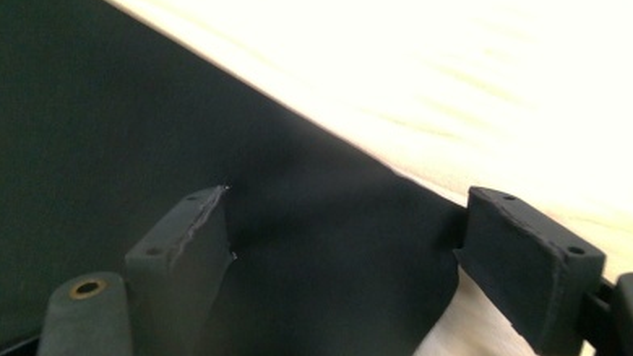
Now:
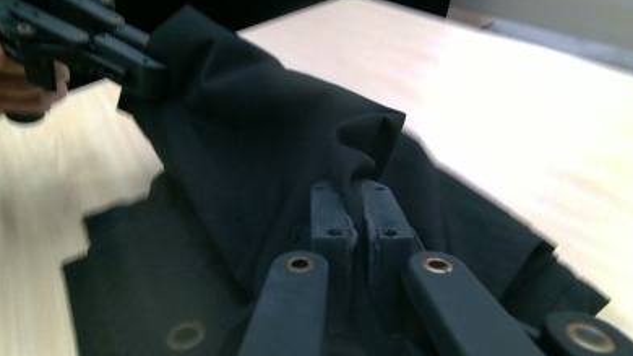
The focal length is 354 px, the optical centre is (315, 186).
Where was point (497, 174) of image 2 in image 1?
[282, 75]
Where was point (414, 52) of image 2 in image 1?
out of view
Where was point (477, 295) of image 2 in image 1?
on the gripper
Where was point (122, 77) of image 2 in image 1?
moved
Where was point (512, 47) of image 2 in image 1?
out of view
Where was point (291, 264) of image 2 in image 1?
on the gripper
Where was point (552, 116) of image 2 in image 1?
out of view
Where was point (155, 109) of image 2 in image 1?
moved
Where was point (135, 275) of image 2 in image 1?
out of view
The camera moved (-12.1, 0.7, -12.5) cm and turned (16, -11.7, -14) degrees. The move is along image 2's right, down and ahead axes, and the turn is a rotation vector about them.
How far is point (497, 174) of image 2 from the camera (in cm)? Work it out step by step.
Same point in image 1: (282, 75)
Lens distortion: small
Corrected for the turn = (282, 75) rotated by (-16, 11.7, 14) degrees = (369, 180)
Parallax in x = 369 − 497 = -128 px
Pixels from centre = 369 − 315 = 54 px
Depth = (focal length × move right − pixels from centre × move ahead) ÷ parallax = (354 × (-12.1) − 54 × (-12.5)) ÷ (-128) = (-4283.4 − (-675)) ÷ (-128) = -3608.4 ÷ (-128) = 28.2 cm
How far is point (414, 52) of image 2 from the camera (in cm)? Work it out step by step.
Same point in image 1: out of view, so can't triangulate
Depth ≈ 45.2 cm
